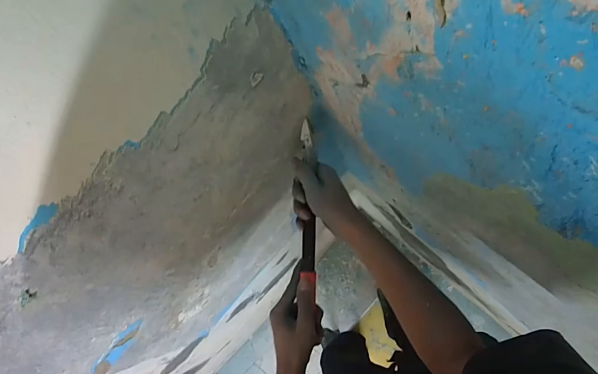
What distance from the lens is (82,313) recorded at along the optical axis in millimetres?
319

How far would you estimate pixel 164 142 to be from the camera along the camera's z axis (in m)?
0.271

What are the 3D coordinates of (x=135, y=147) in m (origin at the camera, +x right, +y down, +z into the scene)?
(-0.120, -0.029, 0.245)

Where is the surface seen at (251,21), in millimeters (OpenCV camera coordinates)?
(-34, -129, 257)

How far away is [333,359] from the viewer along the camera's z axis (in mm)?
958

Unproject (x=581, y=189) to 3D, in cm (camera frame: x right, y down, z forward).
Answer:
(16.4, 0.2, 15.9)

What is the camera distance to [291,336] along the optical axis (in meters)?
0.460

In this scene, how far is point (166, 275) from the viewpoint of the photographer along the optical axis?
441 millimetres

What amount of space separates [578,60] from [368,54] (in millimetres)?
157

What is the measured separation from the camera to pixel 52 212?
0.206 meters

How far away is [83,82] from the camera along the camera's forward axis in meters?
0.169

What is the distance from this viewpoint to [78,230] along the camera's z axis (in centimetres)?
24.2

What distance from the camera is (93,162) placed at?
0.712 ft
